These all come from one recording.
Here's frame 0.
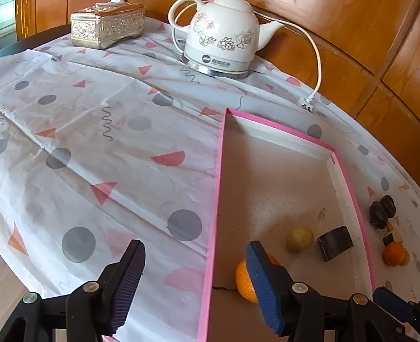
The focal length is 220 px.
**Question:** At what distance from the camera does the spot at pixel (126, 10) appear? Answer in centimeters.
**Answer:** Around 38.8 cm.

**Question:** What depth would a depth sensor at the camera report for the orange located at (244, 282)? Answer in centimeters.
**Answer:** Around 13.9 cm.

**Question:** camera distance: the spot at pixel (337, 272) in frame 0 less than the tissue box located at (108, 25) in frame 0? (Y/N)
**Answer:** Y.

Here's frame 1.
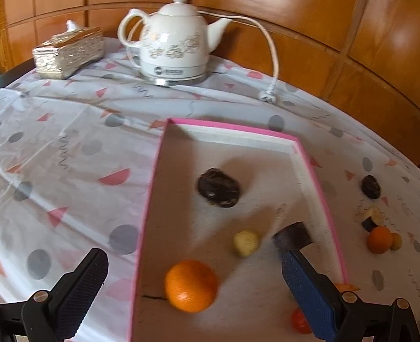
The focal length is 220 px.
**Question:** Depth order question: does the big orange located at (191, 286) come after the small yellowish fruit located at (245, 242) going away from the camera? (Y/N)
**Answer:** N.

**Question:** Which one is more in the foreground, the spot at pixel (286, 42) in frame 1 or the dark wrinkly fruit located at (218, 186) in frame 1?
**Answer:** The dark wrinkly fruit located at (218, 186) in frame 1.

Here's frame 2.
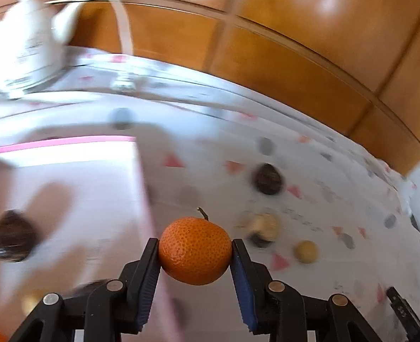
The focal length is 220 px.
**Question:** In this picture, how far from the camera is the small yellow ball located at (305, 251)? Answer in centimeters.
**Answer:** Around 22.1 cm.

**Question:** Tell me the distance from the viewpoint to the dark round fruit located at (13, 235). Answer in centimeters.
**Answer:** Around 11.2 cm.

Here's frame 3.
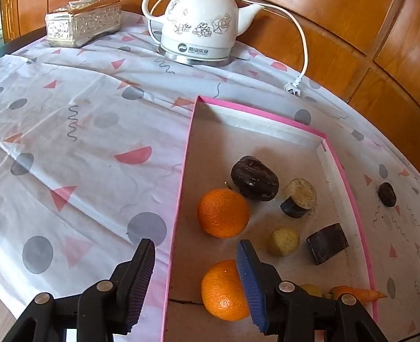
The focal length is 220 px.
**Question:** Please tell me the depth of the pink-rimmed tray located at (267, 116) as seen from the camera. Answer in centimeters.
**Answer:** Around 26.5 cm.

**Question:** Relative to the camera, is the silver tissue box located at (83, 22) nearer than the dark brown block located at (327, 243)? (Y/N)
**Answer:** N.

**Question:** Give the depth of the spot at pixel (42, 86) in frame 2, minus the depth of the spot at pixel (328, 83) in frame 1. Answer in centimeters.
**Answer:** -16.1 cm.

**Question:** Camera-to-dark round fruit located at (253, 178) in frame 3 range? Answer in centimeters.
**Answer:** Around 18.0 cm.

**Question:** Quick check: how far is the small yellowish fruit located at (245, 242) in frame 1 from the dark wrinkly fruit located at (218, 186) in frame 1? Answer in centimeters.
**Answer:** Around 5.8 cm.

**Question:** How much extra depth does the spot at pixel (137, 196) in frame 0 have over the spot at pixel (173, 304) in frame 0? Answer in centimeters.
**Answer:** Around 5.0 cm.

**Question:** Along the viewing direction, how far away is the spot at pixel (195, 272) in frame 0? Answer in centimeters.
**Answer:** Around 16.0 cm.

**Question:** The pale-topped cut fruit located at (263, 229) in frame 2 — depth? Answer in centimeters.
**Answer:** Around 21.6 cm.

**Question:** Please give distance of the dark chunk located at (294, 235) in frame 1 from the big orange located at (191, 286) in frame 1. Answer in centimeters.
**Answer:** Around 10.2 cm.

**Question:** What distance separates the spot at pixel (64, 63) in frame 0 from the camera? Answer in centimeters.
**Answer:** Around 32.7 cm.

